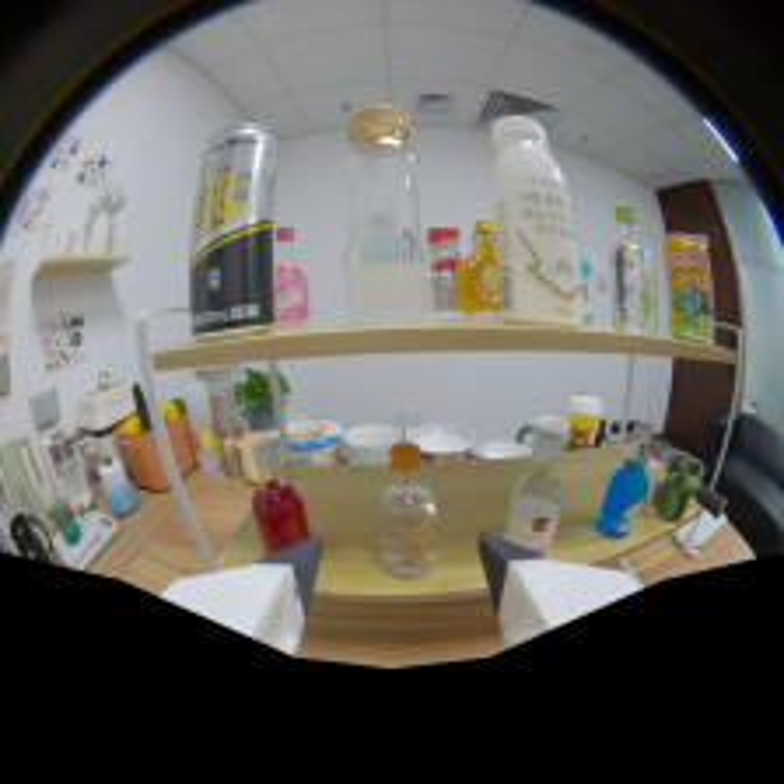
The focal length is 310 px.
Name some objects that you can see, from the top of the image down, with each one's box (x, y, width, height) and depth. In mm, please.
glass bottle with gold cap: [343, 105, 87, 221]; 150 mm
white yogurt bottle: [490, 116, 91, 210]; 135 mm
black and silver can: [189, 122, 87, 218]; 128 mm
clear glass bottle: [609, 206, 35, 126]; 144 mm
yellow liquid bottle: [455, 220, 45, 98]; 250 mm
pink bottle: [273, 228, 35, 98]; 249 mm
green potted plant: [234, 368, 56, 62]; 1309 mm
clear glass bottle: [210, 392, 35, 84]; 597 mm
blue bottle: [595, 424, 56, 115]; 179 mm
clear glass bottle: [508, 430, 56, 123]; 178 mm
clear glass bottle: [378, 441, 60, 137]; 173 mm
red liquid bottle: [252, 441, 60, 112]; 183 mm

